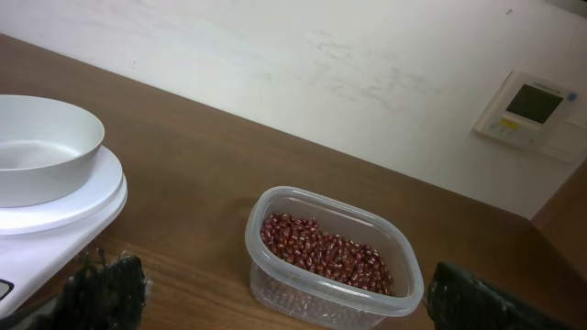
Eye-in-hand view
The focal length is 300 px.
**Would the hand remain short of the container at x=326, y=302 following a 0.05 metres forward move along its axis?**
yes

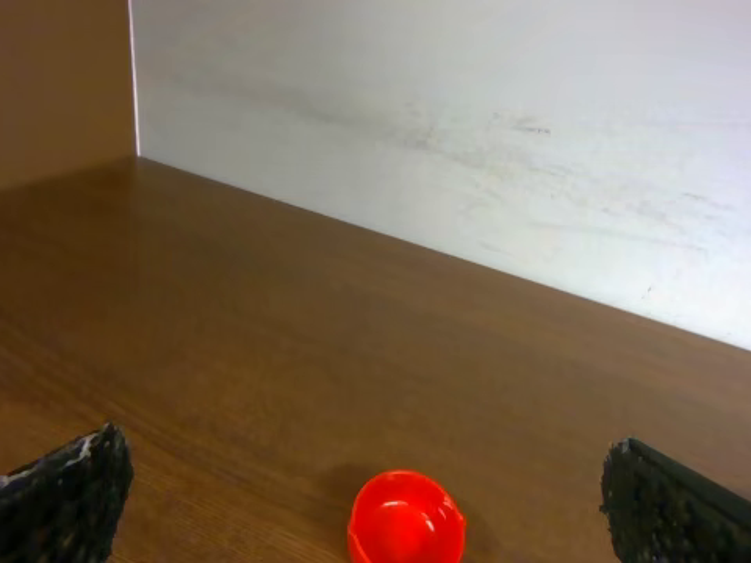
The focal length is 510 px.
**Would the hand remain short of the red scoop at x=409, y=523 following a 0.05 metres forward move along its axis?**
yes

